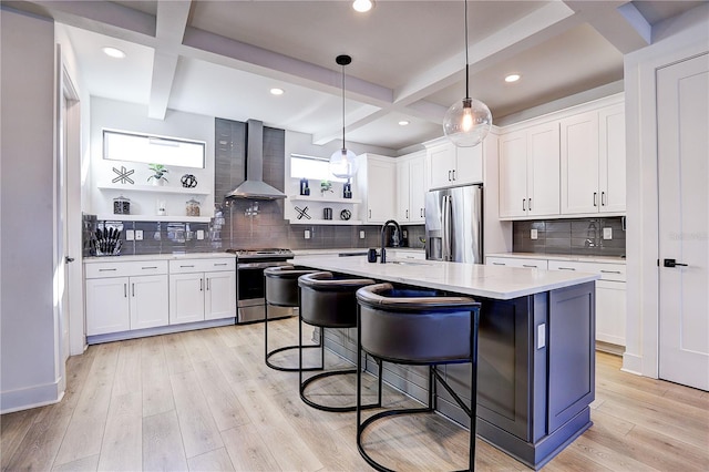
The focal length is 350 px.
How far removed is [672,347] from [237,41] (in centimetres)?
420

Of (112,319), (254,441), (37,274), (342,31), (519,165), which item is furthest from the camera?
(519,165)

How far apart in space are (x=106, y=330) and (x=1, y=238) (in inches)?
67.5

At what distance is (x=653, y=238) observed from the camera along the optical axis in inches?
108

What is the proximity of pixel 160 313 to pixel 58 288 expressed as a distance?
152cm

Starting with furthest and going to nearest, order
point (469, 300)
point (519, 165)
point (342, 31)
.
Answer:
point (519, 165), point (342, 31), point (469, 300)

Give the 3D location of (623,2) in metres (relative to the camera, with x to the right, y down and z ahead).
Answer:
(1.70, -1.47, 2.20)

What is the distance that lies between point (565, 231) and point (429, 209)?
1.75m

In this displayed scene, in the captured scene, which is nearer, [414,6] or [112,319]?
[414,6]

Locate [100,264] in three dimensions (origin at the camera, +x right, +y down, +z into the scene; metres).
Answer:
(-2.62, 0.29, 3.58)

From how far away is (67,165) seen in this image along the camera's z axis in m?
3.23

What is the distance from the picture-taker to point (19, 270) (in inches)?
89.4

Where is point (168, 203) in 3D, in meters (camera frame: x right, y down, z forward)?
(-2.42, -0.43, 4.54)

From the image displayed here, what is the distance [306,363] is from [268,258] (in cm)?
186

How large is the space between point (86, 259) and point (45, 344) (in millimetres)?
1430

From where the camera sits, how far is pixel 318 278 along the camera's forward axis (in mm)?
2543

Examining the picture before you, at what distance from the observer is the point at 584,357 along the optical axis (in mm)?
2049

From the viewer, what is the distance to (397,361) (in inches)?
62.6

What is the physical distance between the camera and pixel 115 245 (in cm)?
412

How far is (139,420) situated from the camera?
6.99 feet

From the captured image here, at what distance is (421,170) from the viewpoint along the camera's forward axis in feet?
18.7

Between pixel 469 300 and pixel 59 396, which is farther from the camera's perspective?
pixel 59 396

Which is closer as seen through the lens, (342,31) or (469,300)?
(469,300)
